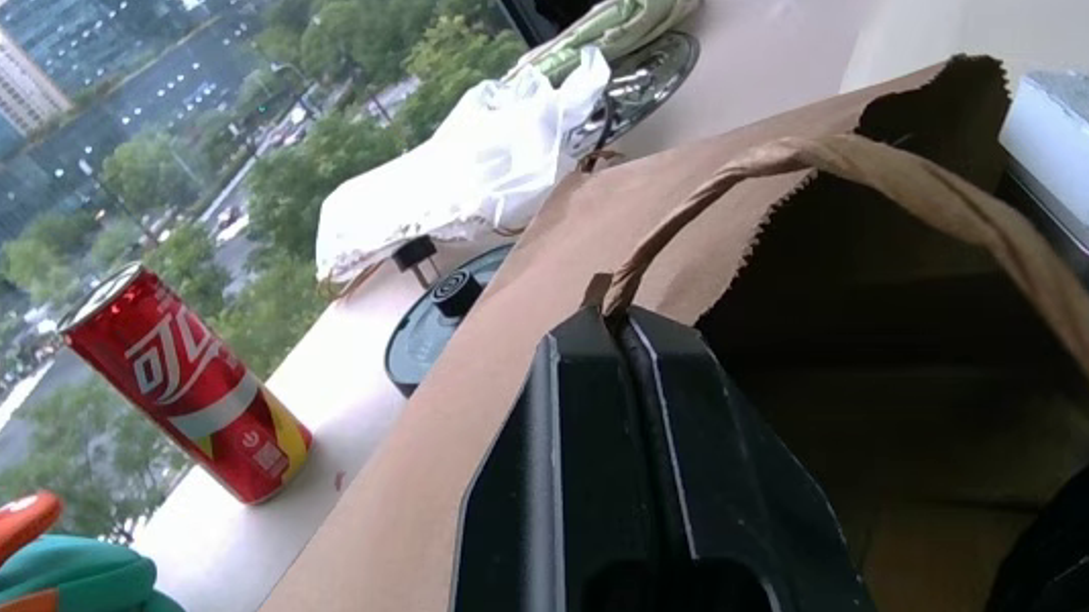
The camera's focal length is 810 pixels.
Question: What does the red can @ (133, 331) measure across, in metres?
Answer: Looks like 0.053 m.

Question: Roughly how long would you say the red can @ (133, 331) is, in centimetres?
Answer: Roughly 14.8 cm at its longest.

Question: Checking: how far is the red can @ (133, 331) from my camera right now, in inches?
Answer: Maybe 16.7 in.

